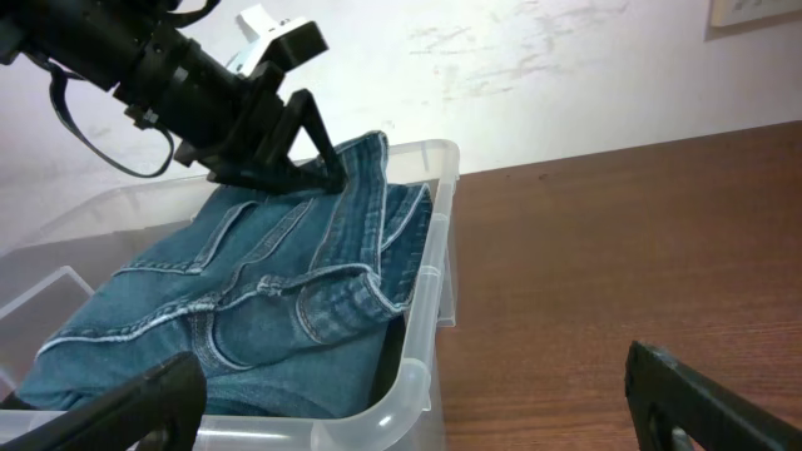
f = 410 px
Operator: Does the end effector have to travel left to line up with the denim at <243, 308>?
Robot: Yes.
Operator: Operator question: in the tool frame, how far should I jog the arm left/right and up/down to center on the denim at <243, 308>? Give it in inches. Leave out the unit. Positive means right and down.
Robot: -3.3, 2.5
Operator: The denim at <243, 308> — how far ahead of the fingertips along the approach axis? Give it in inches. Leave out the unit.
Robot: 4.3
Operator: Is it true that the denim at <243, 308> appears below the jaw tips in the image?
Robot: No.
